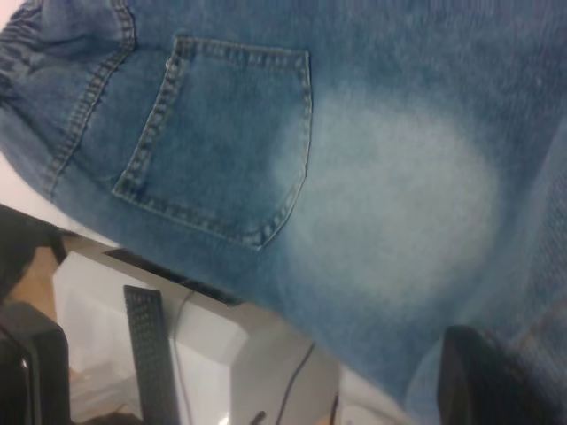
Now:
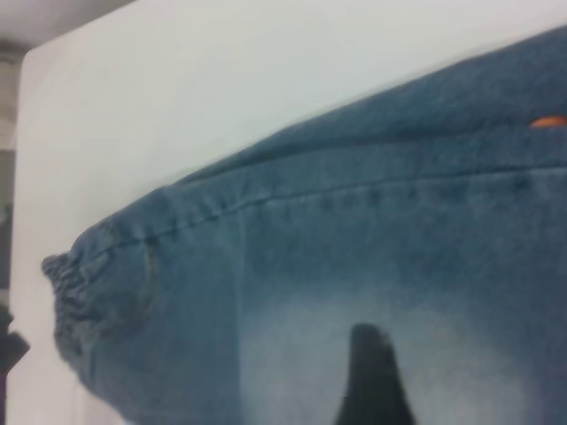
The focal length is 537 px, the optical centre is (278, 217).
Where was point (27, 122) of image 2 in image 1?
out of view
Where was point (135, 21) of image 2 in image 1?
out of view
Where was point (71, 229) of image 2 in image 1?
out of view
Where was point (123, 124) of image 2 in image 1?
out of view
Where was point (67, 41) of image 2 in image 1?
out of view
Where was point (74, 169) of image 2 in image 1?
out of view
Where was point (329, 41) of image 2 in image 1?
out of view
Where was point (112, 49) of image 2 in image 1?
out of view
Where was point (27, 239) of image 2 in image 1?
out of view
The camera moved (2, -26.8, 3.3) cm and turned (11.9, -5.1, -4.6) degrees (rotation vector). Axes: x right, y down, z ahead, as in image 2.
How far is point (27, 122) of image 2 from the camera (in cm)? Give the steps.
Match in image 1: out of view, so can't triangulate
Estimated depth ≈ 68.5 cm
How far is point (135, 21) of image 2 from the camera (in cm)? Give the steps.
Match in image 1: out of view, so can't triangulate
Estimated depth ≈ 48.0 cm
